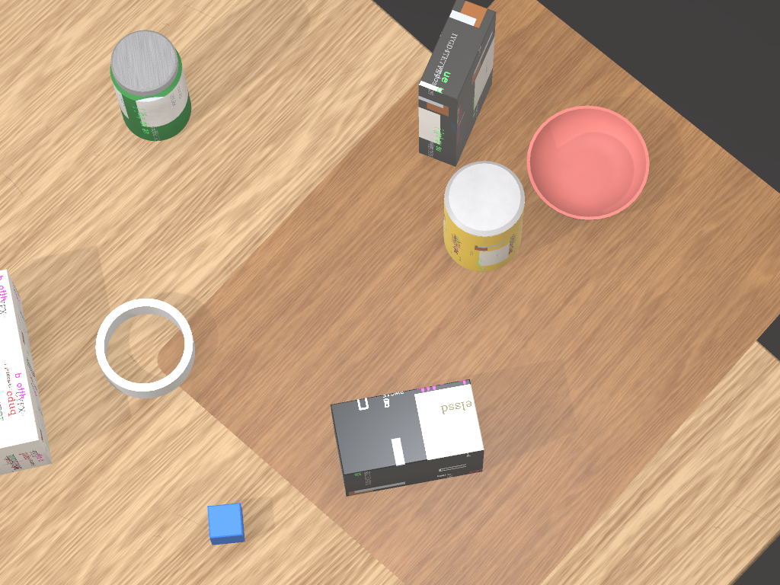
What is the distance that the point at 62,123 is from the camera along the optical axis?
249.0cm

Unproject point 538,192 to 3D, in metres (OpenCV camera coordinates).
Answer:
(0.142, -0.095, 2.427)

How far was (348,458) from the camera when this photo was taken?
229.6 centimetres

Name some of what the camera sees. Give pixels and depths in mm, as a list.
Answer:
- can (483, 215): 2336 mm
- box (407, 437): 2302 mm

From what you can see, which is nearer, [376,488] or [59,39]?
[376,488]

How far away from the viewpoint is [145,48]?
237.7 cm

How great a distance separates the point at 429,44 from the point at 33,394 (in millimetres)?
1039

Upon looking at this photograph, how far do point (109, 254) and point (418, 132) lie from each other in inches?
12.65

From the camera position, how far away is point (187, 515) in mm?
2365

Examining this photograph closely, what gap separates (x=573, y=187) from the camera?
2.457m

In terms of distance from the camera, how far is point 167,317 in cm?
242.0

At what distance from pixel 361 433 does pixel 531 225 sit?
29.0 cm

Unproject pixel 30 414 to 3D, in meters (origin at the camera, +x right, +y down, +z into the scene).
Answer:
(-0.325, 0.111, 2.307)

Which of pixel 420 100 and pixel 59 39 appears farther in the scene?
pixel 59 39

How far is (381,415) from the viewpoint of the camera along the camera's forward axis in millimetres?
2309

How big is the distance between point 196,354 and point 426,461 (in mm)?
261

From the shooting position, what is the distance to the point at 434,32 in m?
3.232
